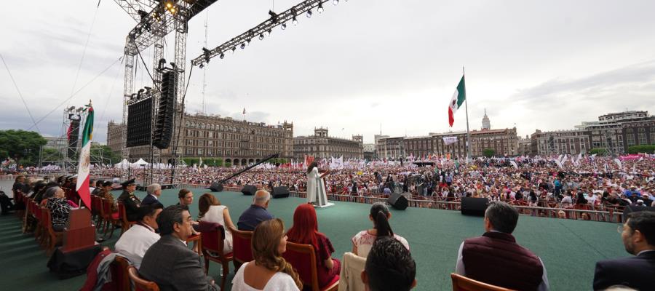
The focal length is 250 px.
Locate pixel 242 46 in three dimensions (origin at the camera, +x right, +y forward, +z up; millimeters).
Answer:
(-5144, 15320, 5983)

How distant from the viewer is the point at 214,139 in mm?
72000

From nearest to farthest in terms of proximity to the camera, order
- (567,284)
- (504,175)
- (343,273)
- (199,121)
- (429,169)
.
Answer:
(343,273) → (567,284) → (504,175) → (429,169) → (199,121)

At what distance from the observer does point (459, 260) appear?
2.27 meters

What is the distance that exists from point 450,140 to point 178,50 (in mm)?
32580

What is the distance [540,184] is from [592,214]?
294 inches

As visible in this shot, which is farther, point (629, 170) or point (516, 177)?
point (629, 170)

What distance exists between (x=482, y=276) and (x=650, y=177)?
25046mm

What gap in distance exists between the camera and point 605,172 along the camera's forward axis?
22219 mm

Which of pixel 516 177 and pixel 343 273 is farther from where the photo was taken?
pixel 516 177

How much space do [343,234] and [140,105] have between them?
48.9 feet

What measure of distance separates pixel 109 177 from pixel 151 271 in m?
34.2

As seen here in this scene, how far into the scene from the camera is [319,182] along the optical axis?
974cm

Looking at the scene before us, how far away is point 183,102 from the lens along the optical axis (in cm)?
1427

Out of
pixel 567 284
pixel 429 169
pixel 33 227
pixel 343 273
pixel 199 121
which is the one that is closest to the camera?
pixel 343 273

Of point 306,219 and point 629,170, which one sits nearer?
point 306,219

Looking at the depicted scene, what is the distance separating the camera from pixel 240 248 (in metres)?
3.28

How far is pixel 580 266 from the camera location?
157 inches

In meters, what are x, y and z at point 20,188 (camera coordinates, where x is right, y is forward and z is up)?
(-11.98, 9.84, -1.69)

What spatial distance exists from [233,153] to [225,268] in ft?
254

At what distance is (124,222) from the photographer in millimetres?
5531

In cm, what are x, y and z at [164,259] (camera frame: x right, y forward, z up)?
(-126, 195, -88)

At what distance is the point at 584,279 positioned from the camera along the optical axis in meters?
3.55
